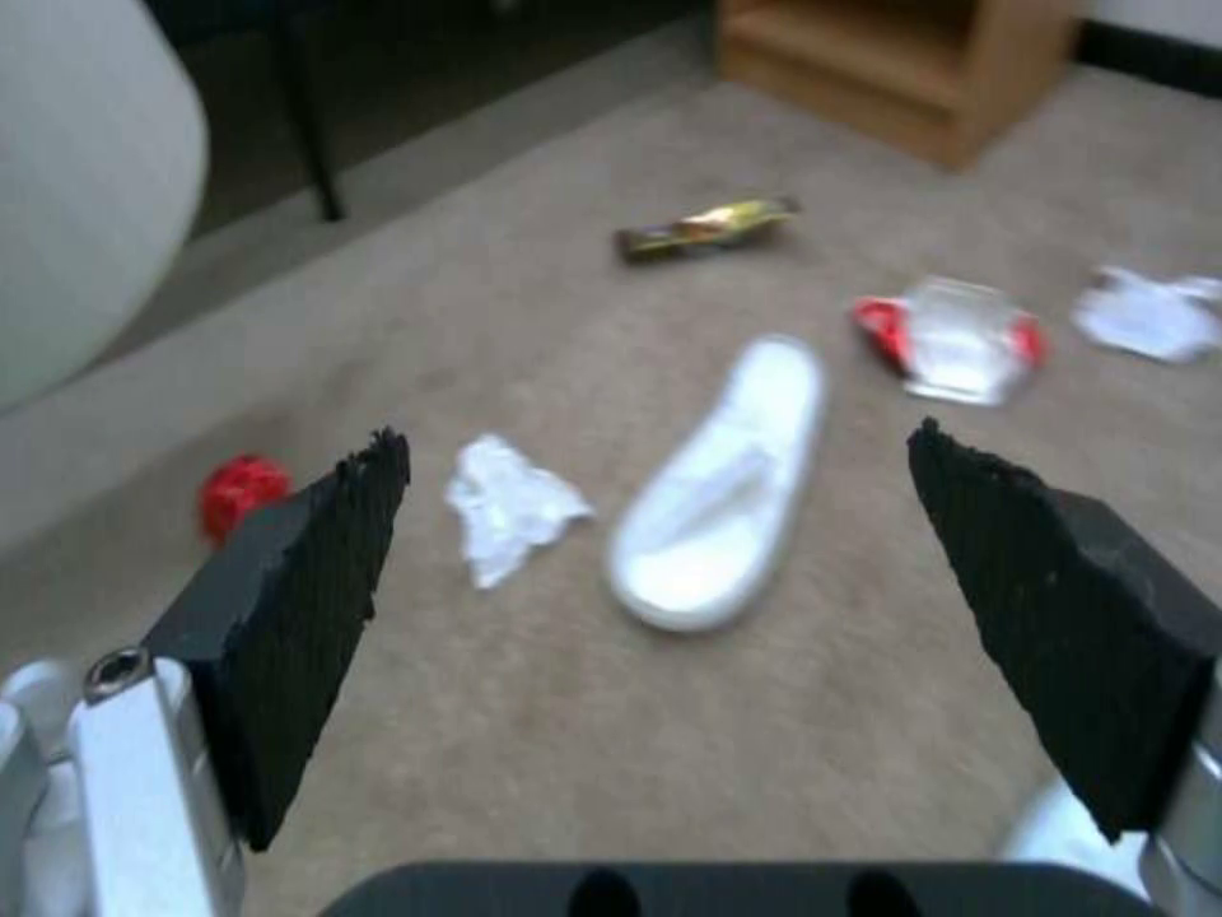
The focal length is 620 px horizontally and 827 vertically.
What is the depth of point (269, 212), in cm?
81.7
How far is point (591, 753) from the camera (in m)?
0.378
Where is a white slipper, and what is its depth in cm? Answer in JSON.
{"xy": [719, 490], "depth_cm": 45.8}
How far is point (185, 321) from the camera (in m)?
0.678
